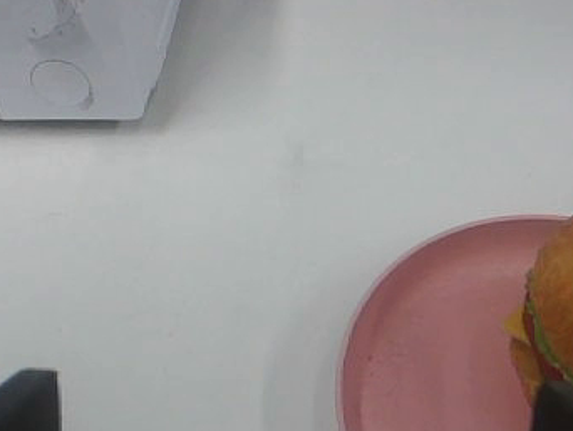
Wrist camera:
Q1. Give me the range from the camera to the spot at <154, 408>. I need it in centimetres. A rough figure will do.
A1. The spot at <154, 408> sits about 41 centimetres away.

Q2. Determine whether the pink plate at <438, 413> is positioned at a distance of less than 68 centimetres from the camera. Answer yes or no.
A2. yes

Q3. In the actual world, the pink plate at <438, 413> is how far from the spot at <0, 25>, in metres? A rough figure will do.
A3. About 0.33 metres apart.

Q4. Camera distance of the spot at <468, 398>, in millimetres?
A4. It's about 392 millimetres away.

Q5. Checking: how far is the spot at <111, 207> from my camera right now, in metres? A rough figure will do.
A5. That's 0.51 metres.

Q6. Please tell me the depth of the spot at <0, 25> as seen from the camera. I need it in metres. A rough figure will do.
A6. Roughly 0.49 metres from the viewpoint.

